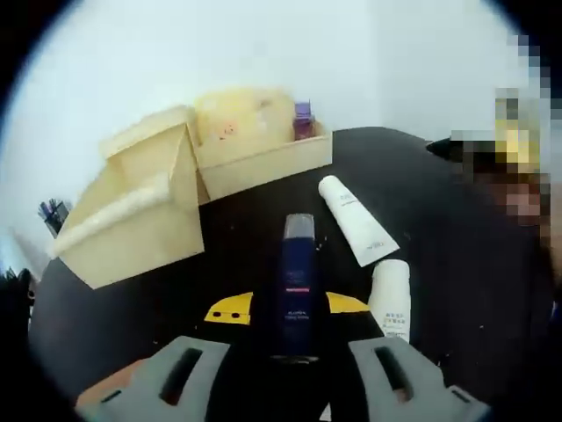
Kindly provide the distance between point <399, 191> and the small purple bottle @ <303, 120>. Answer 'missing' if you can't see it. 0.187 m.
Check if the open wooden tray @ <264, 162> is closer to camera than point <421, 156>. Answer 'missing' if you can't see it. Yes.
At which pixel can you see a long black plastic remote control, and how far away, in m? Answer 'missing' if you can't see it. missing
